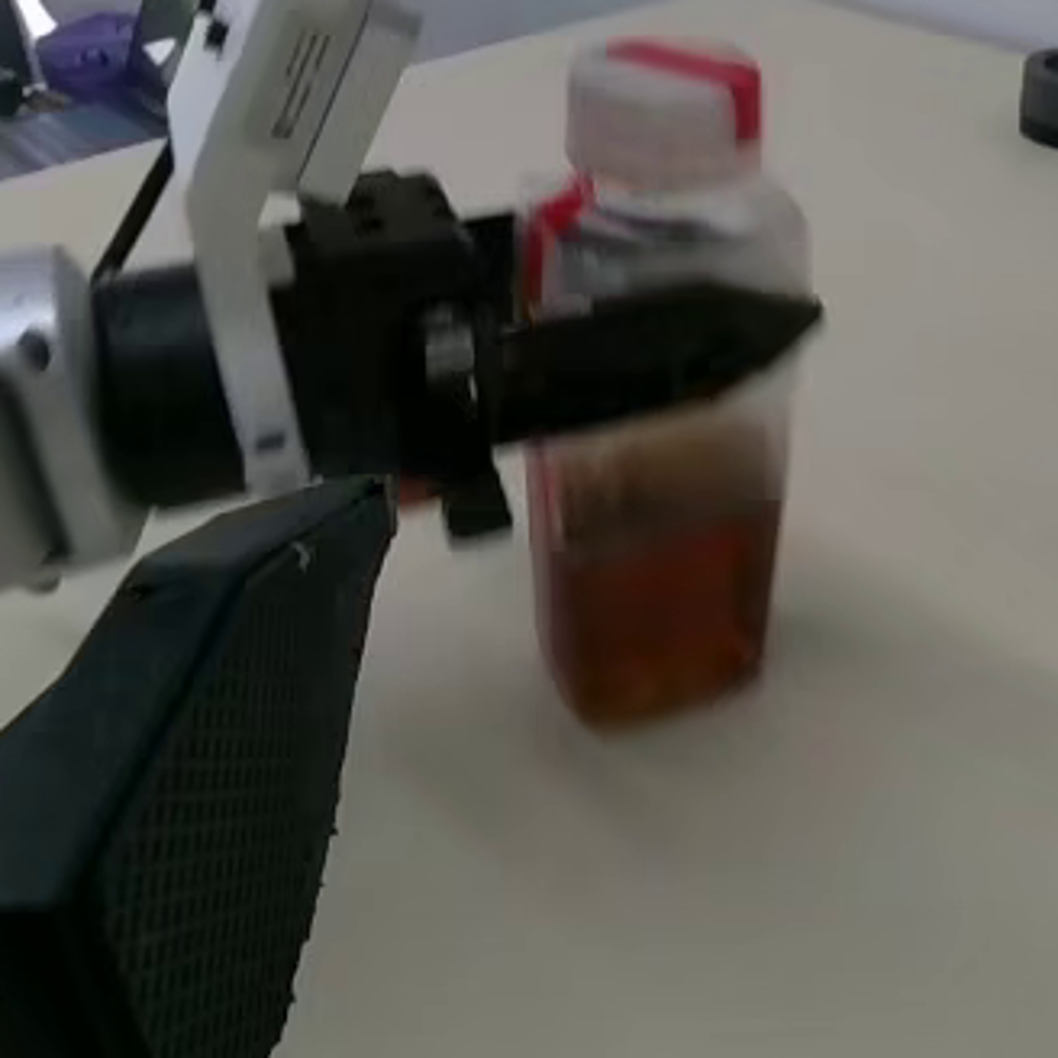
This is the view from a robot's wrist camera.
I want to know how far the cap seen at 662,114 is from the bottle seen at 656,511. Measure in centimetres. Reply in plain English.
Going straight from the cap seen at 662,114 to the bottle seen at 656,511 covers 8.0 centimetres.
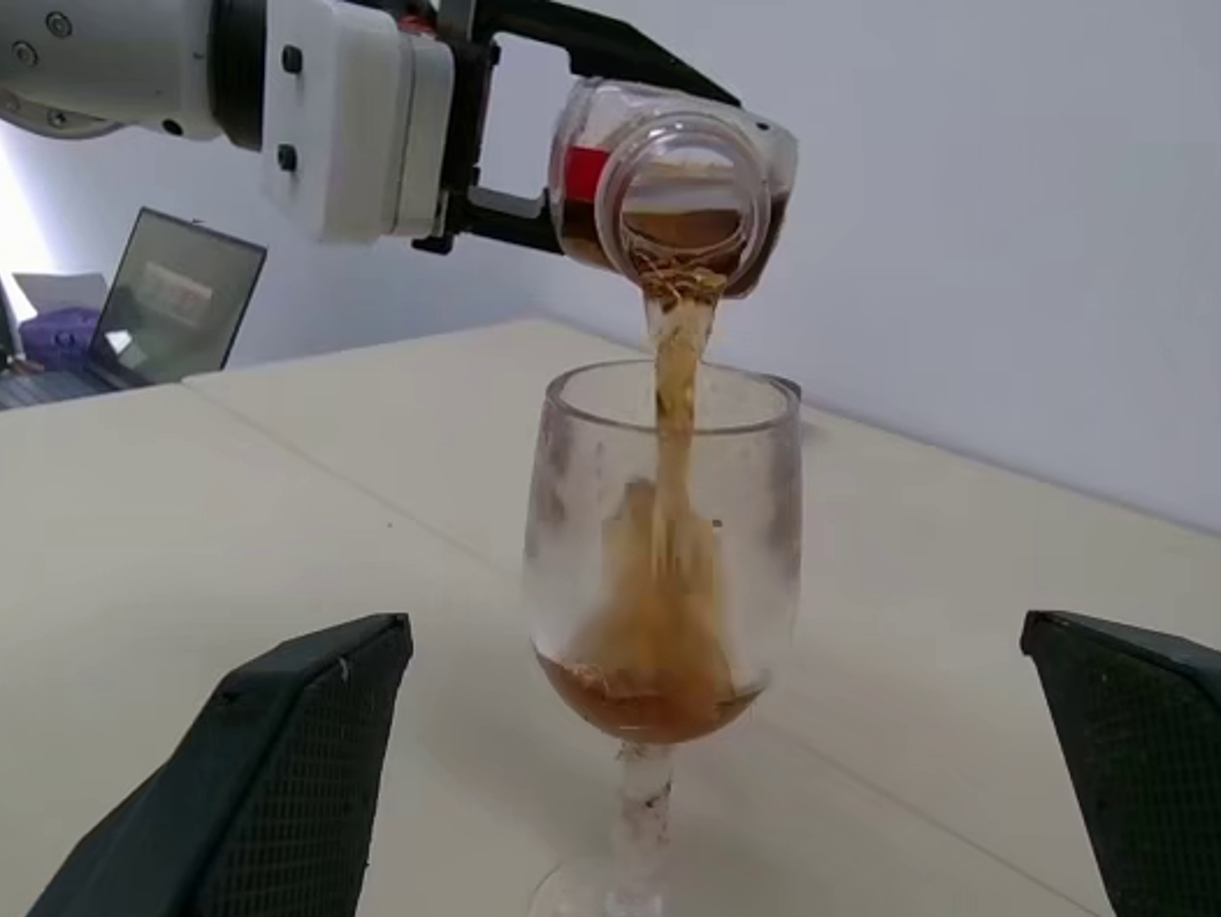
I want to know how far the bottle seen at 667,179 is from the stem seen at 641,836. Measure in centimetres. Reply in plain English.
Going straight from the bottle seen at 667,179 to the stem seen at 641,836 covers 15.6 centimetres.
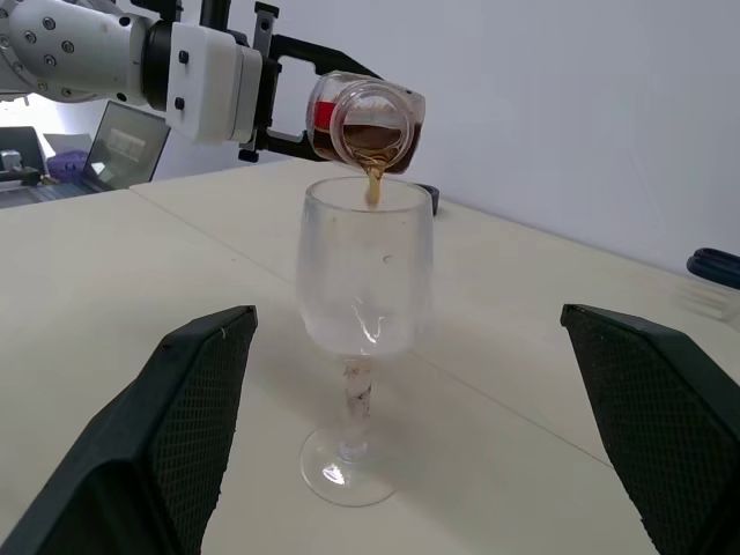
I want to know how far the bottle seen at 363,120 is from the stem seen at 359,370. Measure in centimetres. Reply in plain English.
Going straight from the bottle seen at 363,120 to the stem seen at 359,370 covers 11.9 centimetres.
